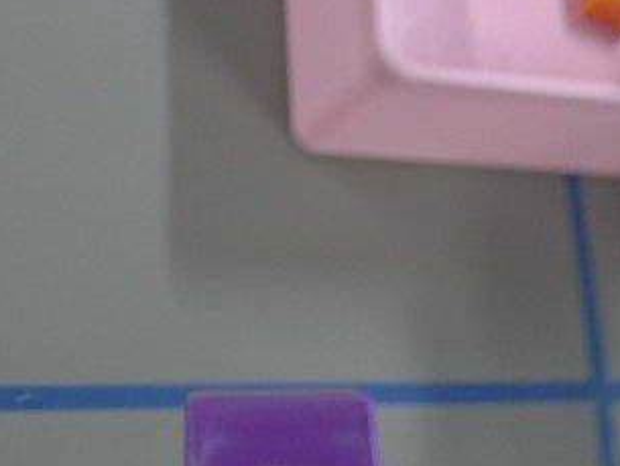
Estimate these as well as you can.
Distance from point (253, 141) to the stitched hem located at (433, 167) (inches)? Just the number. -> not in frame
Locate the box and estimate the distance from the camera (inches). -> (549, 125), 16.0 in
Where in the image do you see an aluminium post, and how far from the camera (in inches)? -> can't see any aluminium post
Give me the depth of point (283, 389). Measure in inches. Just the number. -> 15.8
